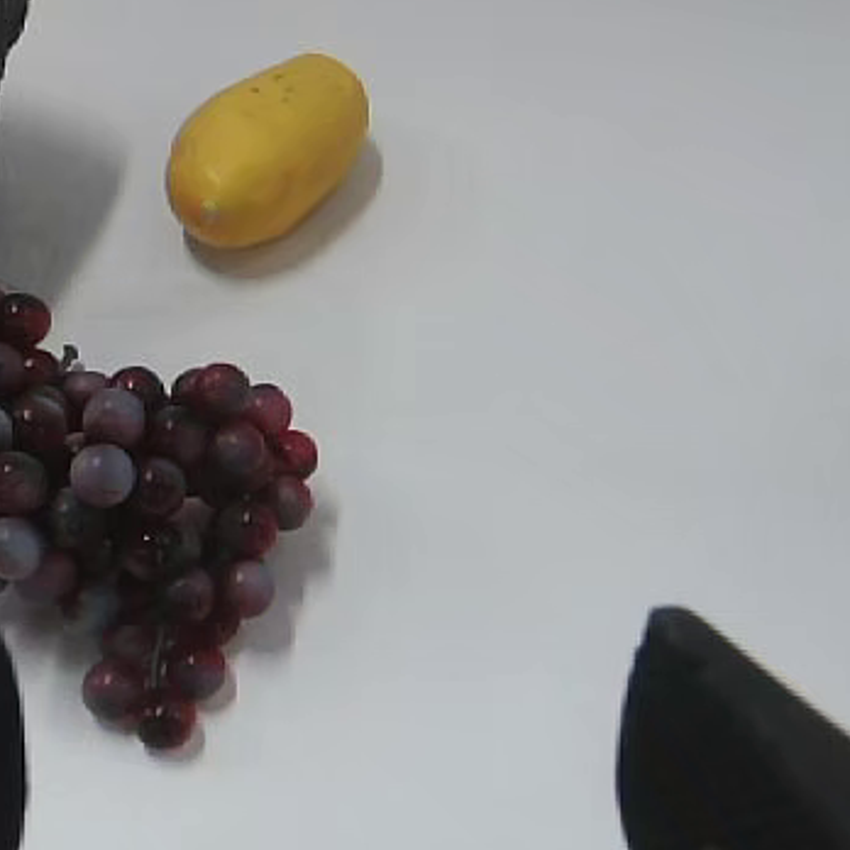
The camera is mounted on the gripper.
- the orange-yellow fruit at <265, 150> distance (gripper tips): 38.4 centimetres
